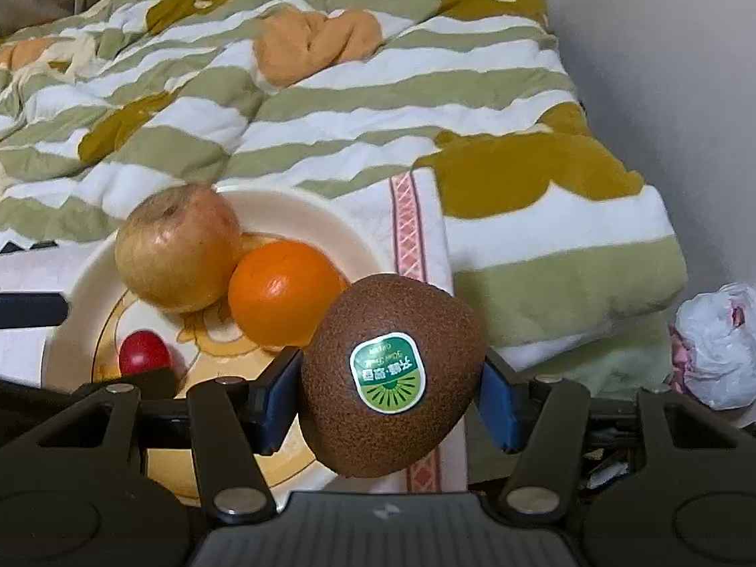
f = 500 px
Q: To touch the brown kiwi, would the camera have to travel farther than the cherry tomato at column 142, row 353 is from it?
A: no
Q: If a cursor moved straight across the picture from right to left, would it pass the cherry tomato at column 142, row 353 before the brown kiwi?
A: no
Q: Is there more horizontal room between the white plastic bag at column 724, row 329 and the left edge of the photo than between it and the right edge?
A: yes
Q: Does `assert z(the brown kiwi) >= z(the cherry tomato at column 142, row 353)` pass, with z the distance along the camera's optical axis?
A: no
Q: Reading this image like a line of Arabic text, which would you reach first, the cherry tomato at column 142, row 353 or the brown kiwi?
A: the brown kiwi
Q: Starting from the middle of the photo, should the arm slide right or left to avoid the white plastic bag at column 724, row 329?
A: left
